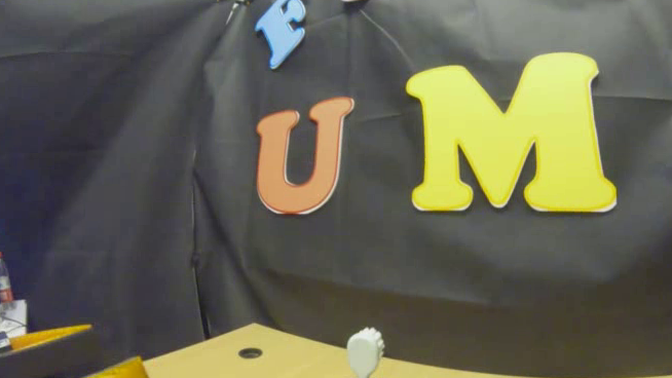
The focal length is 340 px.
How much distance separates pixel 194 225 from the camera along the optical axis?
1036mm

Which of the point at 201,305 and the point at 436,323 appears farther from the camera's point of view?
the point at 201,305

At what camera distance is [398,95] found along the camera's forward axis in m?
0.634

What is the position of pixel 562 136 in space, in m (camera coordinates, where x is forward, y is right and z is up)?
(0.415, 0.340, 0.107)

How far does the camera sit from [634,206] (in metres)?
0.325

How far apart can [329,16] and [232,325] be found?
1.040 metres

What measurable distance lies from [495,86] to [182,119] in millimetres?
1011

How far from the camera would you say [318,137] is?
73.9cm

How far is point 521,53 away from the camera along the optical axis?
1.556ft

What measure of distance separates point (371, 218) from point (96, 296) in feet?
2.747

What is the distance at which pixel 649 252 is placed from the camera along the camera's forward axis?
298mm

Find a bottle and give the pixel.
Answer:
(3,277)

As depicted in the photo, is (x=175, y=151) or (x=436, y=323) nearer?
(x=436, y=323)

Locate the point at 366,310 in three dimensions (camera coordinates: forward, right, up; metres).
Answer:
(0.589, 0.055, -0.263)

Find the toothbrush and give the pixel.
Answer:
(364, 364)

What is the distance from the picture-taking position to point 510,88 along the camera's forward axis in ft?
1.587

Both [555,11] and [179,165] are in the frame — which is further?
[179,165]

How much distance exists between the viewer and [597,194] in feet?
1.205

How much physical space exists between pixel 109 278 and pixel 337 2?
3.663 ft
